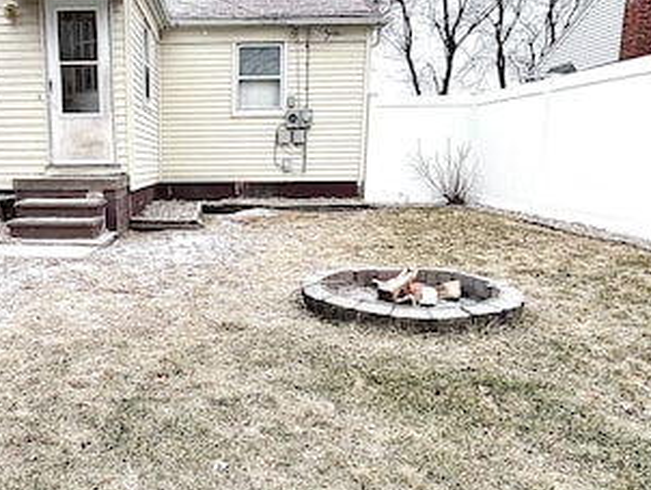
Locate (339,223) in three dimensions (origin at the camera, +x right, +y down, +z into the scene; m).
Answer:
(0.12, -0.29, 9.04)

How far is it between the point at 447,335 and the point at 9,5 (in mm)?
6902

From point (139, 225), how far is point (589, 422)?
6.20 metres

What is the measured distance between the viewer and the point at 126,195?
300 inches

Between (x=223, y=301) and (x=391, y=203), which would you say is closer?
(x=223, y=301)

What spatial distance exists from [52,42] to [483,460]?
7.36m

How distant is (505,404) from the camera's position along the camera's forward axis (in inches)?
115

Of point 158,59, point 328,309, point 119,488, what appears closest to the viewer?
point 119,488

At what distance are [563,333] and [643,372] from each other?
0.60m

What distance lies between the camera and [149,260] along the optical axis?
5868mm

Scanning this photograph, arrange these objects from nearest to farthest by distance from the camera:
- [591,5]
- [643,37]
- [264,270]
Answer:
[264,270], [643,37], [591,5]

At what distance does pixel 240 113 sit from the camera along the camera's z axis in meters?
10.9

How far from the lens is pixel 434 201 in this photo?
12169mm

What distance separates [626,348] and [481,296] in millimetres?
985

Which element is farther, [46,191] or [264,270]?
[46,191]

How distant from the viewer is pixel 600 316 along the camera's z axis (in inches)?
175

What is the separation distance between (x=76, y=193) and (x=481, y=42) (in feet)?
71.1

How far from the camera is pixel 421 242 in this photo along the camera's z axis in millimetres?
7286

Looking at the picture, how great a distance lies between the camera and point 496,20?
993 inches

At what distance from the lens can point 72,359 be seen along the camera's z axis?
3113mm

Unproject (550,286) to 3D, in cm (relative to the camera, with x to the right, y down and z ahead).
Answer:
(165, 33, 525)

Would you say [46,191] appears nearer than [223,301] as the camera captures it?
No

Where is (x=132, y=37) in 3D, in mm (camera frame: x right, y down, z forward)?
(-2526, -2679, 7882)
